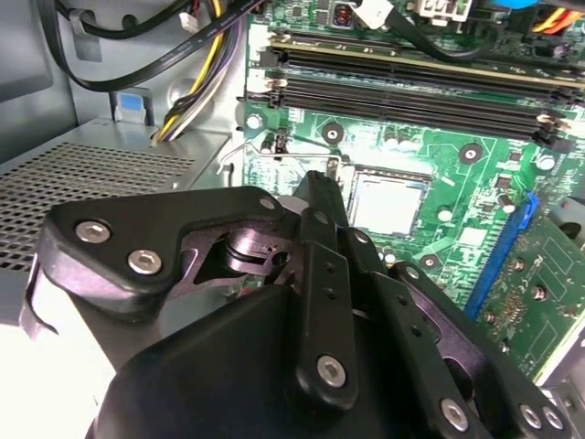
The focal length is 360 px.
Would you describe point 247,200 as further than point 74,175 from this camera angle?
No

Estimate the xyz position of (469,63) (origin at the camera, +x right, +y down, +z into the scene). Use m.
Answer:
(0.072, -0.062, 0.145)

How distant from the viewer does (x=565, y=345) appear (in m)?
0.163

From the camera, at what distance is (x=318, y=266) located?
0.091 meters

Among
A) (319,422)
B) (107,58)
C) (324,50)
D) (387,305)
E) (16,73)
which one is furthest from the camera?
(107,58)

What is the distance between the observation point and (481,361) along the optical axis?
0.094m

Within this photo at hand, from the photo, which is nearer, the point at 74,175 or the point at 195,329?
the point at 195,329

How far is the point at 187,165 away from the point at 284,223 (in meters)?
0.080

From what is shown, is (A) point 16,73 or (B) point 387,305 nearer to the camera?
(B) point 387,305

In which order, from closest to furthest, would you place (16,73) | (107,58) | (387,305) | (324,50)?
(387,305)
(324,50)
(16,73)
(107,58)

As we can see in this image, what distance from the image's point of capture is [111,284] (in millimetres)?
65

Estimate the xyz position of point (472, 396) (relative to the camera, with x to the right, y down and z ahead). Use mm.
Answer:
(47, 46, 92)

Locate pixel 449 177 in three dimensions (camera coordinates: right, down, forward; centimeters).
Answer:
(8.9, -2.2, 20.3)

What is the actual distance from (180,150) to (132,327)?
0.455 feet

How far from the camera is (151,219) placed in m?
0.083

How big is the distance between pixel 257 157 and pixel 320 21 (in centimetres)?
7.9

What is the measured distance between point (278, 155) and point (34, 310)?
0.465ft

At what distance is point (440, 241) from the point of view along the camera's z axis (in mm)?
226

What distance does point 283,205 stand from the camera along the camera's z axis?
0.131 meters

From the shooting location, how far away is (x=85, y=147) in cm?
18.3

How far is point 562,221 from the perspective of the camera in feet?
0.574

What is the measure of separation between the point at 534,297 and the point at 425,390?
0.146m

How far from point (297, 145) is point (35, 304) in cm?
15.3
